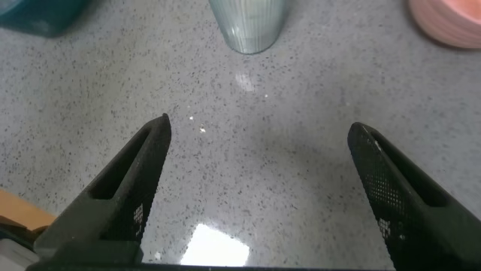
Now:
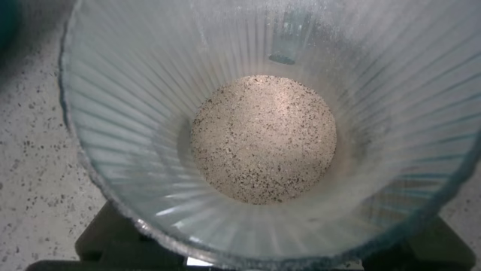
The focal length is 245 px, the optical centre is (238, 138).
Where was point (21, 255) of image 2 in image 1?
[132, 80]
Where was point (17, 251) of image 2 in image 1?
[129, 79]
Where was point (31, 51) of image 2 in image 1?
out of view
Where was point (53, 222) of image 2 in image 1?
[146, 63]
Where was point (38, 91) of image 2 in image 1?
[123, 3]
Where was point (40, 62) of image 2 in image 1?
out of view
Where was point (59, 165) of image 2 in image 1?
[144, 37]
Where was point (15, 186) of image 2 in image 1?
[121, 50]
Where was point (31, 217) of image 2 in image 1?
[133, 62]
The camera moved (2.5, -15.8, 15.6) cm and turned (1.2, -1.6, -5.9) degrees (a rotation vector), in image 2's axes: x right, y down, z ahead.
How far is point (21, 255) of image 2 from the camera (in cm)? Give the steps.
Match in image 1: (132, 80)
Lens distortion: small
Without the rotation = (132, 80) rotated by (-1.2, 1.6, 5.9) degrees = (147, 76)
Parallax in y = 76 - 255 = -179 px
Pixels from centre = 76 - 138 = -62 px
Depth = (focal length · move down - pixels from centre · move ahead) / parallax = (245 · (-15.8) - (-62) · 15.6) / (-179) = (-3871 - (-967.2)) / (-179) = -2903.8 / (-179) = 16.2 cm
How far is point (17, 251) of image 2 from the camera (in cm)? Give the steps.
Match in image 1: (129, 79)
Lens distortion: small
Without the rotation = (129, 79) rotated by (-1.2, 1.6, 5.9) degrees = (144, 75)
Parallax in y = 75 - 251 = -176 px
Pixels from centre = 75 - 138 = -63 px
Depth = (focal length · move down - pixels from centre · move ahead) / parallax = (245 · (-15.8) - (-63) · 15.6) / (-176) = (-3871 - (-982.8)) / (-176) = -2888.2 / (-176) = 16.4 cm
